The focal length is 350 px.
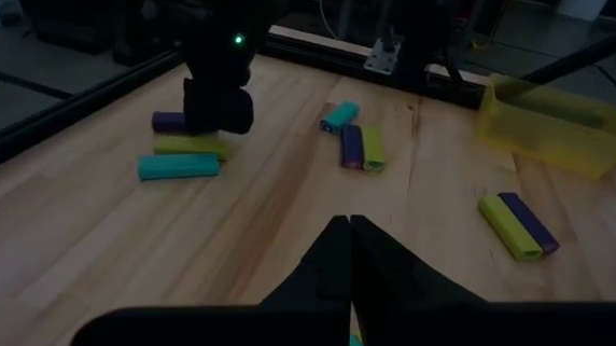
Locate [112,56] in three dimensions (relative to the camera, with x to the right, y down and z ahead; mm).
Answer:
(-1359, -810, 2442)

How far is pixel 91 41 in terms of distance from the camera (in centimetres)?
238.1

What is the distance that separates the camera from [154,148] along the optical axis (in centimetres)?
36.8

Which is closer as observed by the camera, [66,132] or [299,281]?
[299,281]

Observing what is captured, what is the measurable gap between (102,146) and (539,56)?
4356mm

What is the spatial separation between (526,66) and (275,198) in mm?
3775

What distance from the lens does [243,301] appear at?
25.9 cm

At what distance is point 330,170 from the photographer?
15.56 inches

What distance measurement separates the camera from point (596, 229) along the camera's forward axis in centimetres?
37.6

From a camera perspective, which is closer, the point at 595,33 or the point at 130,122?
the point at 130,122

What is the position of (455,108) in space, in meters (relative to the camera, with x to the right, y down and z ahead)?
(0.245, -0.108, 0.571)

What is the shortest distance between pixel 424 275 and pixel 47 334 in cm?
25.8

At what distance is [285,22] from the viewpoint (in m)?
3.364

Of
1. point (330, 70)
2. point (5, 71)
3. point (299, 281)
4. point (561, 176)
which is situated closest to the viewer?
point (299, 281)

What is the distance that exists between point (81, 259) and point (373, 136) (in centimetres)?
32.6

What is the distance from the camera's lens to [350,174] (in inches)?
15.55

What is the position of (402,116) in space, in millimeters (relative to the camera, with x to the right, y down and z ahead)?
(143, -85, 522)

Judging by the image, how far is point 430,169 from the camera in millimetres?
423

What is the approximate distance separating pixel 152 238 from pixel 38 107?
206.5 centimetres

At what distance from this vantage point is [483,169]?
43.9 cm

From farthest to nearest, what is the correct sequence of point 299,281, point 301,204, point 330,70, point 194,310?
point 330,70, point 301,204, point 299,281, point 194,310

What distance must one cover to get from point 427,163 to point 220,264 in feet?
0.921
